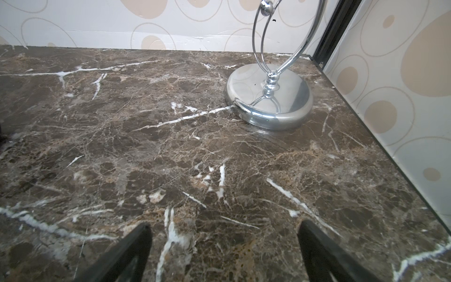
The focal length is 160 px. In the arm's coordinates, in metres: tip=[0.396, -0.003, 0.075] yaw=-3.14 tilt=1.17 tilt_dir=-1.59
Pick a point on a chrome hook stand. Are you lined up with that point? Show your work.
Chrome hook stand: at (269, 103)
Where the gripper would land if lowered vertically: (220, 248)
Gap right in the image ≈ 0.068 m
Gap up in the image ≈ 0.174 m
Image right, in the arm's axes = (cos(yaw), sin(yaw)) = (cos(-3.14), sin(-3.14)) = (-1.000, -0.002)
Image up, in the arm's axes = (-sin(yaw), cos(yaw)) = (0.002, -1.000)
Move = gap right × image right + gap up × image up = 0.068 × (-1.000, -0.002) + 0.174 × (0.002, -1.000) = (-0.068, -0.174) m
Target = tip + move = (0.396, -0.003) + (-0.068, -0.174) = (0.328, -0.177) m
Length of the move = √((-0.068)² + (-0.174)²) = 0.187 m
Lined up (within 0.02 m)? 0.187 ≥ 0.02, so no
